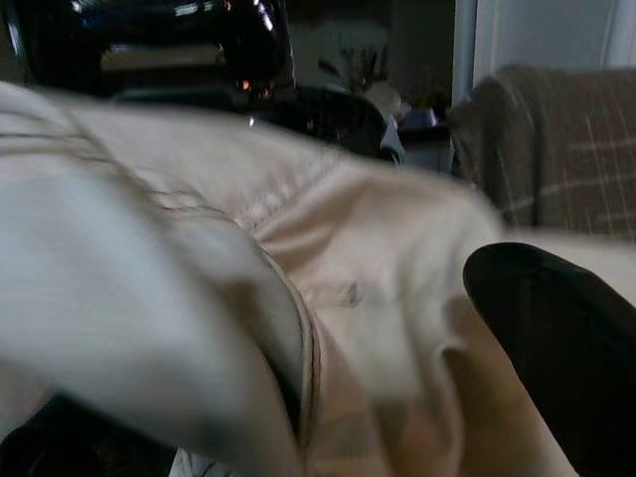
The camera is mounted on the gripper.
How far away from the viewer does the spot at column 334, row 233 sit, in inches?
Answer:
5.4
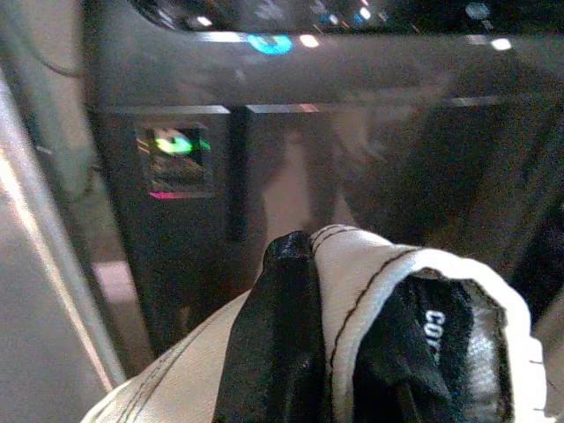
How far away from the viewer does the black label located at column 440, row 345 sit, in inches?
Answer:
2.9
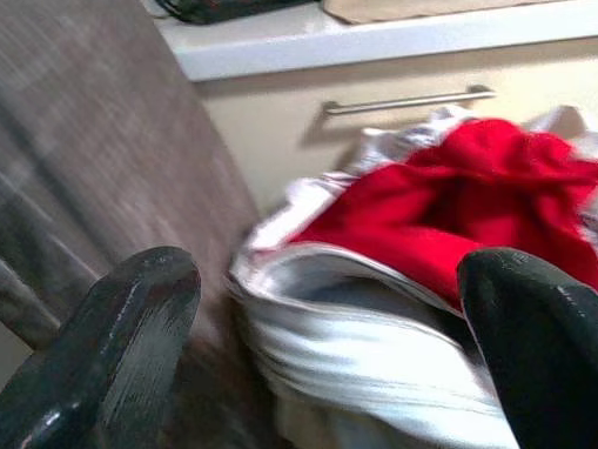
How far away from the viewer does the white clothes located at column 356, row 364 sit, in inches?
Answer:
8.6
